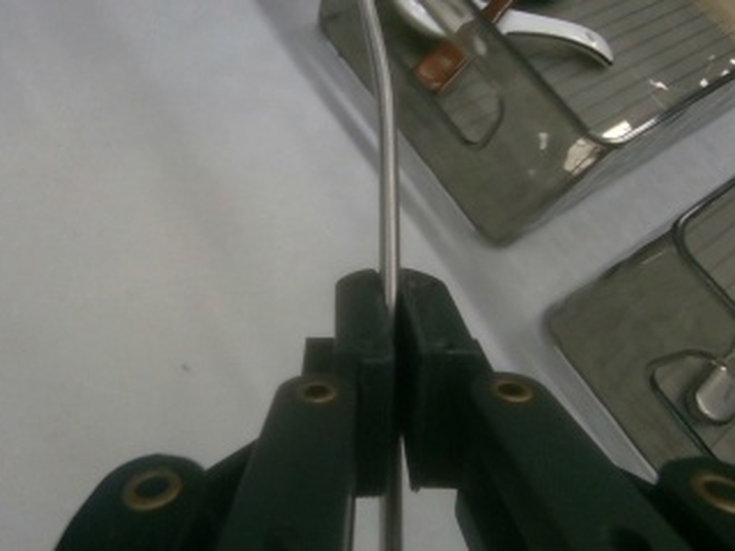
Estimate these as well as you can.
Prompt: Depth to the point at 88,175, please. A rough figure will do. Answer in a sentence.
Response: The distance between the camera and the point at 88,175 comes out to 195 mm.

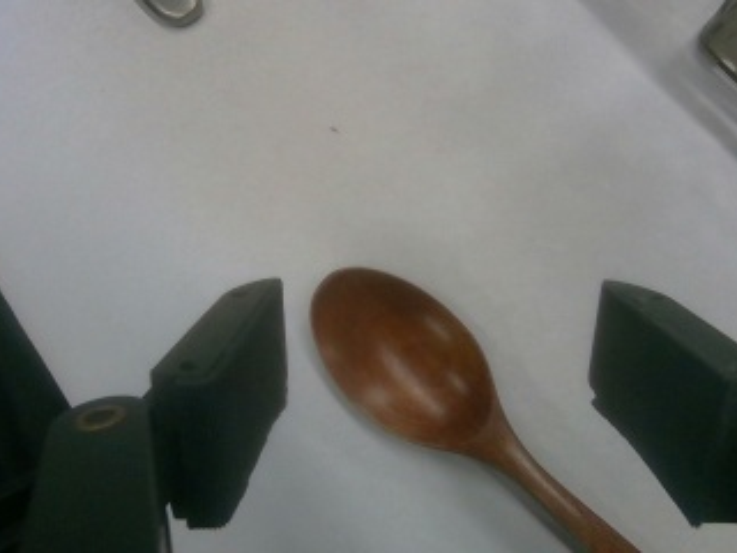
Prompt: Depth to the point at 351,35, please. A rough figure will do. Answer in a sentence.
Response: The distance between the camera and the point at 351,35 comes out to 197 mm.

